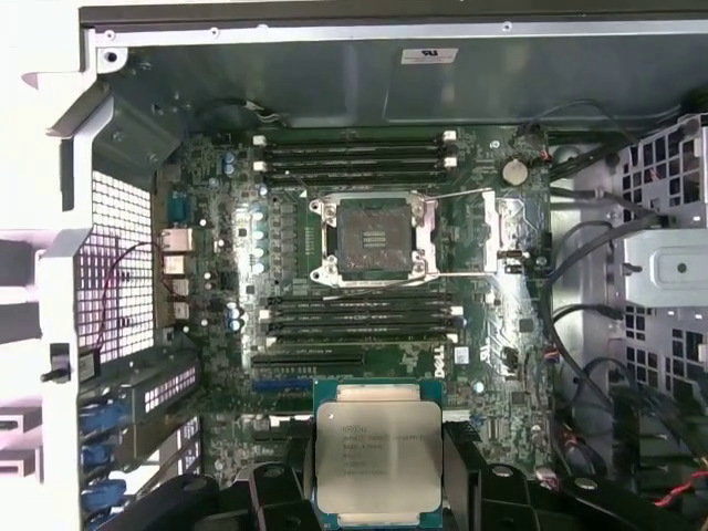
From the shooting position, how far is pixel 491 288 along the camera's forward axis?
0.353 meters

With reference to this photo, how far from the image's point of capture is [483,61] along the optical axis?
9.68 inches

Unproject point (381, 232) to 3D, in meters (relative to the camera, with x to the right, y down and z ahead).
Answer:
(0.022, -0.030, 0.352)

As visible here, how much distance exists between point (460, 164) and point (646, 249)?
0.147 metres

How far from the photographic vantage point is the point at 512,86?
0.936ft

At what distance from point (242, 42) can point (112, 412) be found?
0.203 metres

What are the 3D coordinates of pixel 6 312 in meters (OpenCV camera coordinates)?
(-0.268, 0.032, 0.333)

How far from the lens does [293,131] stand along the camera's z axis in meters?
0.354

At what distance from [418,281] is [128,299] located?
0.690 ft

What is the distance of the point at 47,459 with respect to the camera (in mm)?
202

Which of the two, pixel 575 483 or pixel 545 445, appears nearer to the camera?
pixel 575 483

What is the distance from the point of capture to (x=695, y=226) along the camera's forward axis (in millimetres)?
282

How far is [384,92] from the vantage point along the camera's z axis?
290 millimetres

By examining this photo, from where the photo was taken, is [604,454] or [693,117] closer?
[693,117]

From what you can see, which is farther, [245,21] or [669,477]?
[669,477]

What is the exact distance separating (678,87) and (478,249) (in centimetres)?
16.9

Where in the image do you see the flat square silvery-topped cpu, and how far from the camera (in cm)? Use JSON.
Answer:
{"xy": [378, 459], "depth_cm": 14.5}

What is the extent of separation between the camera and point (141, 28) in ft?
0.673
